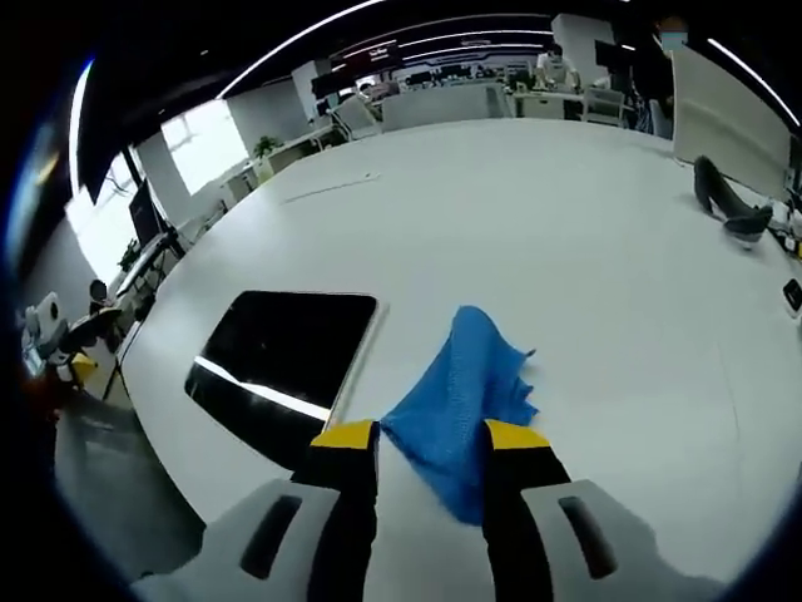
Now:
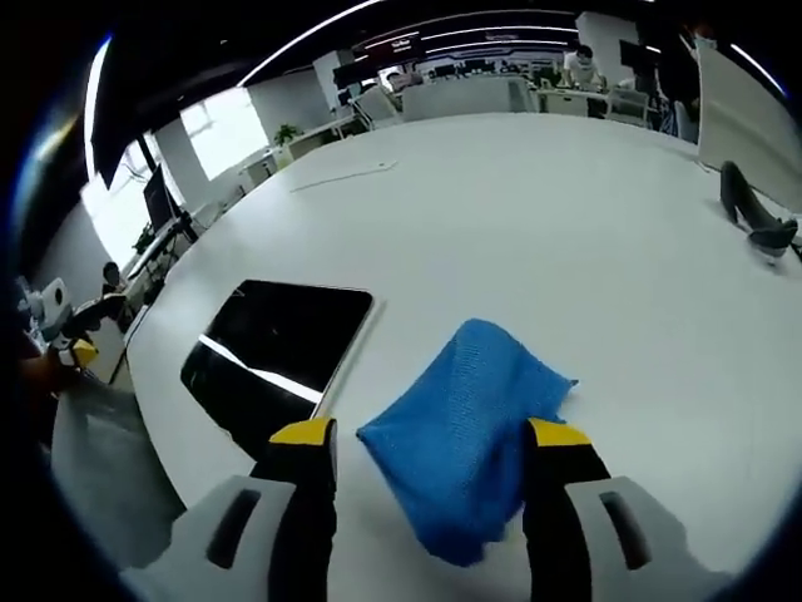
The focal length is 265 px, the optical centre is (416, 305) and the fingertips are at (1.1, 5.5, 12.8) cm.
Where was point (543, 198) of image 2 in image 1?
[525, 202]
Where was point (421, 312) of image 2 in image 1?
[422, 312]
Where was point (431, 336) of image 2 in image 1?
[434, 332]
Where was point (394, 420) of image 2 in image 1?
[411, 408]
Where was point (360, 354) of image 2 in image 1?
[369, 353]
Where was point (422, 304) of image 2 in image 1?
[422, 304]
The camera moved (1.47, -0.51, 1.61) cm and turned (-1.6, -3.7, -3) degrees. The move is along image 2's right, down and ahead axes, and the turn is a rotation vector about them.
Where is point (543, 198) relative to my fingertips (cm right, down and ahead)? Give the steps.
Match in image 1: (525, 202)
Lens distortion: too large to triangulate
Estimated depth ≈ 26.6 cm
Right of the camera ≈ 14.8 cm
Down from the camera ≈ -12.5 cm
From the fingertips = (right, down, depth) - fingertips = (14.8, -12.5, 26.6) - (1.1, 5.5, 12.8) = (13.7, -18.0, 13.8) cm
Between the fingers? no
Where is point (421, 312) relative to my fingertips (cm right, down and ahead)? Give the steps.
Match in image 1: (422, 312)
Lens distortion: small
With the camera's turn undone = (422, 312) rotated by (1.6, 3.7, 3) degrees = (439, 305)
Shift in x = 439 - 421 = 18 px
Pixels from centre = 439 - 416 = 23 px
Depth = (focal length × move right - pixels from centre × move ahead) / shift = (265 × 1.47 - 23 × 1.61) / 18 = (389.55 - 37.03) / 18 = 352.52 / 18 = 19.6 cm
Right of the camera = (x - centre x) × depth / focal length = (421 - 416) × 19.6 / 265 = 0.4 cm
Down from the camera = (y - centre y) × depth / focal length = (312 - 305) × 19.6 / 265 = 0.5 cm
From the fingertips = (right, down, depth) - fingertips = (0.4, 0.5, 19.6) - (1.1, 5.5, 12.8) = (-0.7, -5.0, 6.8) cm
Between the fingers? no
